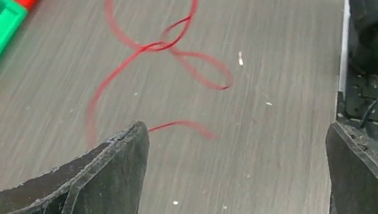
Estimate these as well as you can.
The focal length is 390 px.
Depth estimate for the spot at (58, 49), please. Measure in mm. 646 millimetres
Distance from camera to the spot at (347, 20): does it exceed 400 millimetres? yes
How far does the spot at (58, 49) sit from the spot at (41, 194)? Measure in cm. 59.6 centimetres
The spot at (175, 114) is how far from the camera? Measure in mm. 566 millimetres
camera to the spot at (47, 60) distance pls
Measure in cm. 63.8 centimetres
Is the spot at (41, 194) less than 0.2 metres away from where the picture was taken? yes
